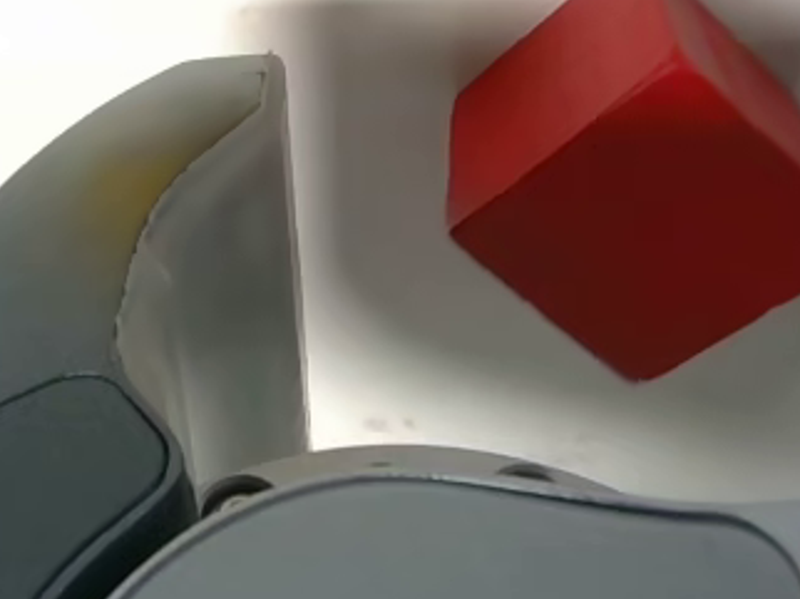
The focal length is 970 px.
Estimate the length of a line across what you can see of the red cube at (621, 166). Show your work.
True size ~ 5.5 cm
Edge pixels: (516, 42), (753, 320)
Size in pixels = sqrt((753 - 516)**2 + (320 - 42)**2) = 365 px
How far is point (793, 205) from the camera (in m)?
0.12
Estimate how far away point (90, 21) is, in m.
0.17
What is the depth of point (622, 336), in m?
0.14
